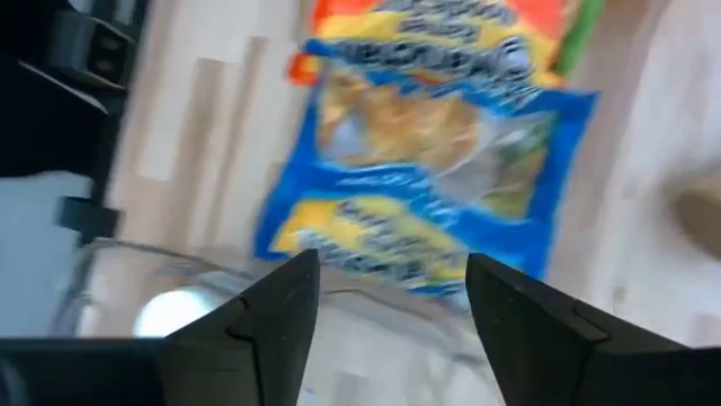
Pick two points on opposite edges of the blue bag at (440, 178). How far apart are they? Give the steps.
True size ≈ 12.9 cm
Endpoints: (296, 146), (556, 205)
Apparent size = √((556 − 296)² + (205 − 146)²) = 267 px
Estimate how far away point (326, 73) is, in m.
0.180
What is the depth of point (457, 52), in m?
0.165
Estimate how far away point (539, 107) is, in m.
0.147
